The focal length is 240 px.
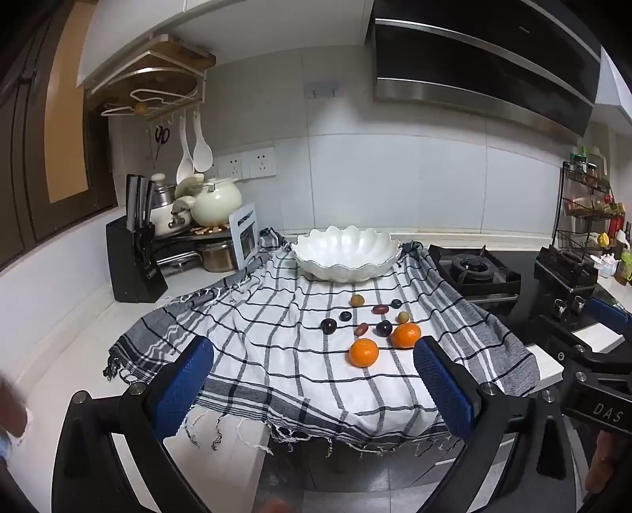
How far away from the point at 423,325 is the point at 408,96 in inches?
22.08

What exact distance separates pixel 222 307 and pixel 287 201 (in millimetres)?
399

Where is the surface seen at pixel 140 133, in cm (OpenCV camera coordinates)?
(-58.5, -45.7, 57.2)

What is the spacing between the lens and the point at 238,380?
31.7 cm

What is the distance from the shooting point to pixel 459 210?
2.264 feet

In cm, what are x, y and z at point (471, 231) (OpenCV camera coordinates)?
(55.6, -12.6, 71.4)

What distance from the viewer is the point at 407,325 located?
1.190 feet

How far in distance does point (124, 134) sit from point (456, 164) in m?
1.11

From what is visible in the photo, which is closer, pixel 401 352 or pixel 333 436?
pixel 333 436

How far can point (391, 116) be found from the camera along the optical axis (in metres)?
0.59

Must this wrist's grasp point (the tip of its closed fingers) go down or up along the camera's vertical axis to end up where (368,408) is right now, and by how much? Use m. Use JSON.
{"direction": "down", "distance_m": 0.148}

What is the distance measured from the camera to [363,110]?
1.945ft

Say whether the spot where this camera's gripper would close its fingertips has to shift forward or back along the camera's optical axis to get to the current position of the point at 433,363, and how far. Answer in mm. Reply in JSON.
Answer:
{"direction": "back", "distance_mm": 40}

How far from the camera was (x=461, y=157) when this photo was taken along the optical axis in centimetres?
60.9

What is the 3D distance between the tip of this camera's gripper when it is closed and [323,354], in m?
0.27

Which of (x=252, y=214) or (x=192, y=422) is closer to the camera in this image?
(x=192, y=422)

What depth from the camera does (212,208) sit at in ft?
1.99

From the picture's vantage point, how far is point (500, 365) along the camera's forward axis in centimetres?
27.9

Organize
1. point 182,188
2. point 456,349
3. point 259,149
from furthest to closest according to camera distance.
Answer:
point 259,149, point 182,188, point 456,349

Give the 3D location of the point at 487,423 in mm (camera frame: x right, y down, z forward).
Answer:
(54, 48, 48)

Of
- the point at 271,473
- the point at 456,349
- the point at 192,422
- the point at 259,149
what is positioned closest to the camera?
the point at 271,473

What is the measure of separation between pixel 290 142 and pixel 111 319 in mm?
721

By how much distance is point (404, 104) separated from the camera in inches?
22.26

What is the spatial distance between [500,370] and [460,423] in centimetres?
33.8

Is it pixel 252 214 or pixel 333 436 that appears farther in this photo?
pixel 252 214

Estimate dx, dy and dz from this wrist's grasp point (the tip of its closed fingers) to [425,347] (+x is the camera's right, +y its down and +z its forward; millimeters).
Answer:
(53, 2, -30)

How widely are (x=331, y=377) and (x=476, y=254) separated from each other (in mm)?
517
